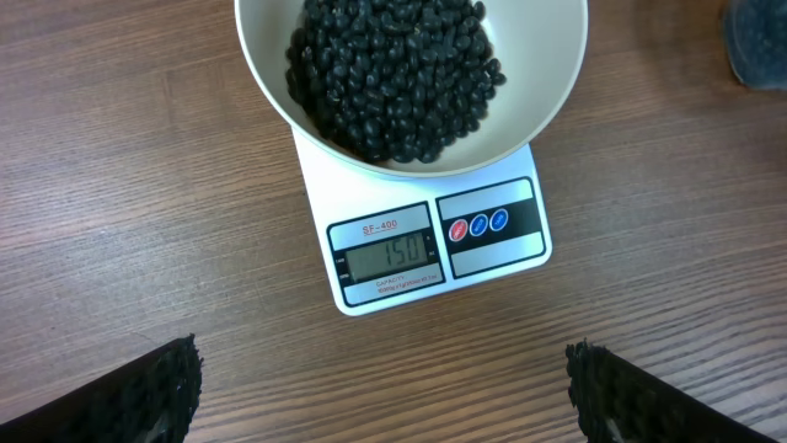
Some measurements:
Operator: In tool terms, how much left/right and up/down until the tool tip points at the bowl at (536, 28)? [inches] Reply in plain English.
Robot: In its own frame, the gripper should go toward the bowl by 3.2 in right and 2.8 in up.
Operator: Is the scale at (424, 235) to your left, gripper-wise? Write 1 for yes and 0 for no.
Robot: 0
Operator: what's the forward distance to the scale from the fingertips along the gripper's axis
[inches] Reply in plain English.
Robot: Counting only the direction the gripper points, the scale is ahead of the jaw tips by 6.4 in.
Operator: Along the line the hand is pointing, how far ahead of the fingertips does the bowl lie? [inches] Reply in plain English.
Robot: The bowl lies ahead of the gripper tips, along the gripper axis, by 7.1 in.
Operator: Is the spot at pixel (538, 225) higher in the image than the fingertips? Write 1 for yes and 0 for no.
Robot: 1.
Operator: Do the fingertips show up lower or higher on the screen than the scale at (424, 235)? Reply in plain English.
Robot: In the 2D image, the fingertips appear lower than the scale at (424, 235).
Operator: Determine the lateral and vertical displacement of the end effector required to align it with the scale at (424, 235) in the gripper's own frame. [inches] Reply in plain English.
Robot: The in-plane displacement from the gripper axis to the scale at (424, 235) amounts to 0.8 in right and 2.0 in down.
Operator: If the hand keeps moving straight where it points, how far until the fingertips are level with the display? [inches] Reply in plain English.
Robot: In the pointing direction, the distance still to close between the jaws and the display is 6.1 in.
